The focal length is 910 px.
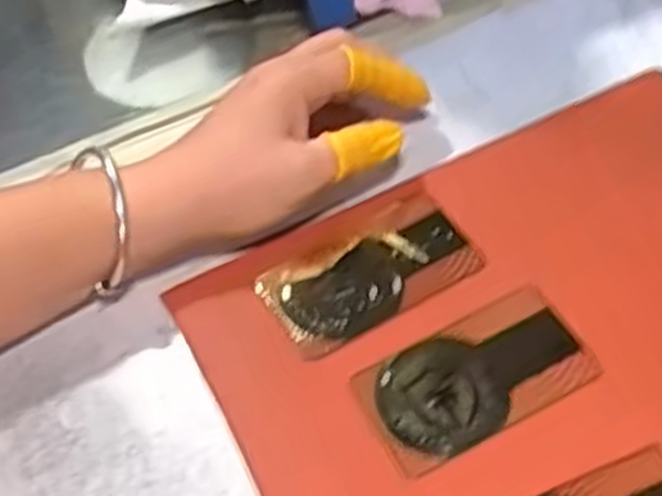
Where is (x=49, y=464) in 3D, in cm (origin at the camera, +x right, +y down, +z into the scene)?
(-10.6, 8.2, 34.6)

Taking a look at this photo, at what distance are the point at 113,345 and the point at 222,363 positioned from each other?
4.8cm

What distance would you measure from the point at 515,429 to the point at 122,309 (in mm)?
171

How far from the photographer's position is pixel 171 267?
1.301 ft

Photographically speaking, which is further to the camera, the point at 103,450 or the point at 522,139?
the point at 522,139

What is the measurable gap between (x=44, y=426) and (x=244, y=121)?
0.473 ft

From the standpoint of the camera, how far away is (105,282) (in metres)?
0.377

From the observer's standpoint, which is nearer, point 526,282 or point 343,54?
point 526,282

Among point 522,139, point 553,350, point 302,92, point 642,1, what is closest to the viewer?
point 553,350

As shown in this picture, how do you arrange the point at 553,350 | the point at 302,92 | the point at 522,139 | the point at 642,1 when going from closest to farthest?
the point at 553,350 → the point at 302,92 → the point at 522,139 → the point at 642,1

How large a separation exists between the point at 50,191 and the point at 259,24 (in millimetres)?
194

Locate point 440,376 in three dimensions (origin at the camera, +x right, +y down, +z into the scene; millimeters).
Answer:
(42, 49, 343)

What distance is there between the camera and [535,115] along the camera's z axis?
0.434 meters

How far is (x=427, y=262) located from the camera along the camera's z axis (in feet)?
1.241

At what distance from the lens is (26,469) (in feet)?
1.138

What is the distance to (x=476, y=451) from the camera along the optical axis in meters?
0.323

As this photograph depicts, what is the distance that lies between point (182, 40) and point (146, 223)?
0.176m

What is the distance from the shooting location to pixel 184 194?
365 mm

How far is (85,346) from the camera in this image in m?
0.378

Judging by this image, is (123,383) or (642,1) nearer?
(123,383)

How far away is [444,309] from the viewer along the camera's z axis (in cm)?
36.2

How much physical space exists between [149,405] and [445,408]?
11.6cm

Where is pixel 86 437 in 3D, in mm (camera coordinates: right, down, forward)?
(-94, 73, 352)
